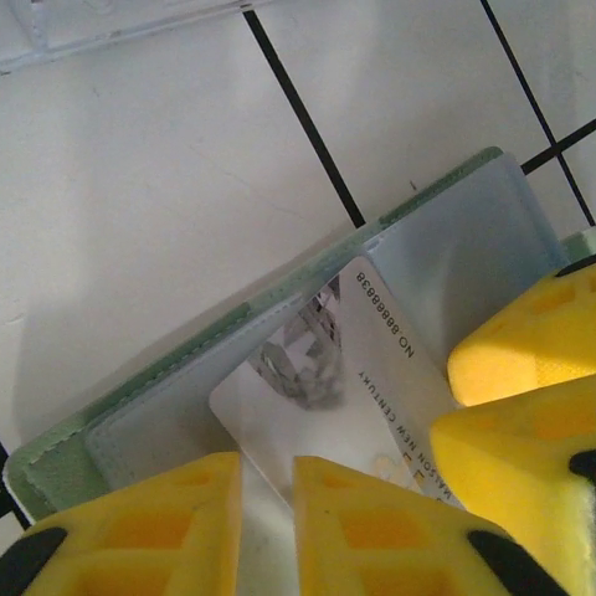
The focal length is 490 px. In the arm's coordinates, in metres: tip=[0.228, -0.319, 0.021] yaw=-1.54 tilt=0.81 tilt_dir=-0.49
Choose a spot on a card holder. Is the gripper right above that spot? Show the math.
Card holder: pixel (471, 242)
Spot straight below the gripper: (255, 477)
Offset right in the image ≈ 0.071 m
Offset up in the image ≈ 0.061 m
Image right, in the arm's axes = (cos(yaw), sin(yaw)) = (cos(-1.54), sin(-1.54)) = (0.031, -1.000)
Image up, in the arm's axes = (-sin(yaw), cos(yaw)) = (1.000, 0.031)
Move = offset right × image right + offset up × image up = 0.071 × (0.031, -1.000) + 0.061 × (1.000, 0.031) = (0.063, -0.069) m
Target = tip + move = (0.228, -0.319) + (0.063, -0.069) = (0.291, -0.388) m
Distance to move = √(0.063² + (-0.069)²) = 0.093 m
Lined up (within 0.02 m)? 0.093 ≥ 0.02, so no
